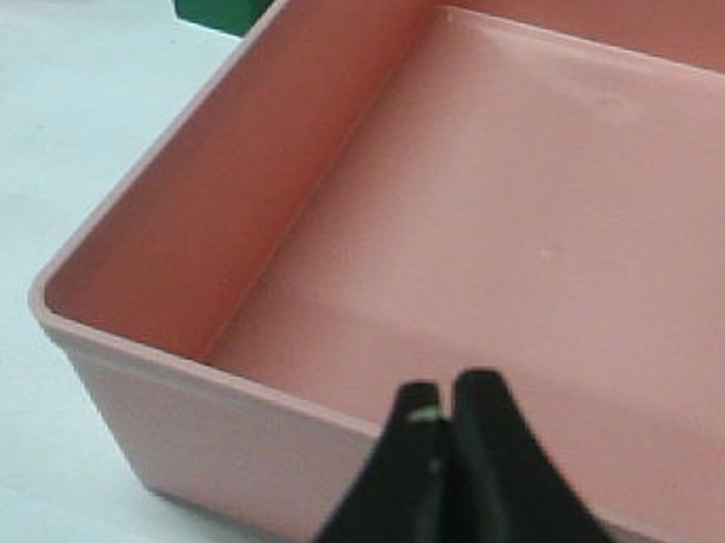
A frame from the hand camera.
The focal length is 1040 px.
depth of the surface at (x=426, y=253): 0.433 metres
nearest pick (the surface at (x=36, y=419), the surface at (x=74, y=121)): the surface at (x=36, y=419)
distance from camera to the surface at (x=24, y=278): 0.432 metres
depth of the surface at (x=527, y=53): 0.517 metres
